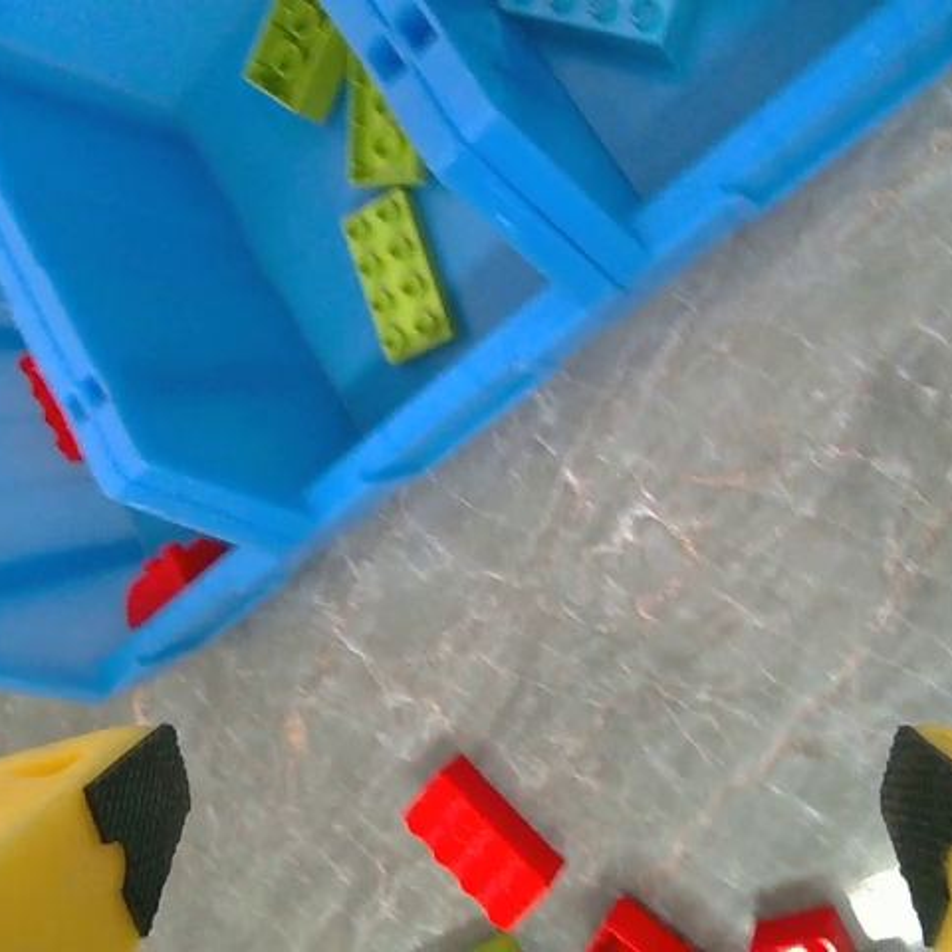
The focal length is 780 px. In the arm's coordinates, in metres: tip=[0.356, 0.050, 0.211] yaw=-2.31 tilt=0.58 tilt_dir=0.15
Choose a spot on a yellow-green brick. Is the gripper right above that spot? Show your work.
Yellow-green brick: pixel (383, 233)
Where the gripper would land: (788, 518)
Offset right in the image ≈ -0.156 m
Offset up in the image ≈ 0.108 m
Image right, in the arm's axes = (cos(yaw), sin(yaw)) = (cos(-2.31), sin(-2.31)) = (-0.674, -0.739)
Image up, in the arm's axes = (-sin(yaw), cos(yaw)) = (0.739, -0.674)
Move = offset right × image right + offset up × image up = -0.156 × (-0.674, -0.739) + 0.108 × (0.739, -0.674) = (0.185, 0.042) m
New position = tip + move = (0.356, 0.050) + (0.185, 0.042) = (0.541, 0.092) m
Distance to move = √(0.185² + 0.042²) = 0.190 m
Lined up (within 0.02 m)? 0.190 ≥ 0.02, so no
